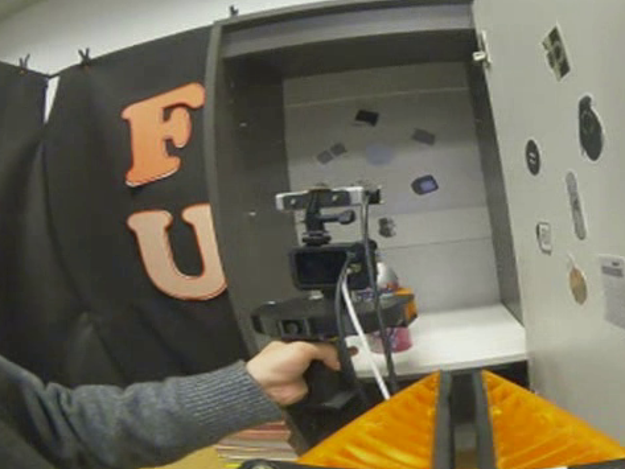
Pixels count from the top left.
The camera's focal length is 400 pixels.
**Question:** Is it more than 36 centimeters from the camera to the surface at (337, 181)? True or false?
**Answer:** true

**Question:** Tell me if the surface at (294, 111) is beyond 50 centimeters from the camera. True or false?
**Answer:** true

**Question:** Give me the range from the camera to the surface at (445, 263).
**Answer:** 80.2 centimeters

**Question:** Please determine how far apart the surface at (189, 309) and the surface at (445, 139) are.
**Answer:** 87.6 centimeters

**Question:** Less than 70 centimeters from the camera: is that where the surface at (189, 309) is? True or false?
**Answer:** false

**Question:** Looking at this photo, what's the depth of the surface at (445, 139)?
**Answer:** 76.3 centimeters

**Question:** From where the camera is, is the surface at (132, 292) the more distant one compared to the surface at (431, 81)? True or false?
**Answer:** true

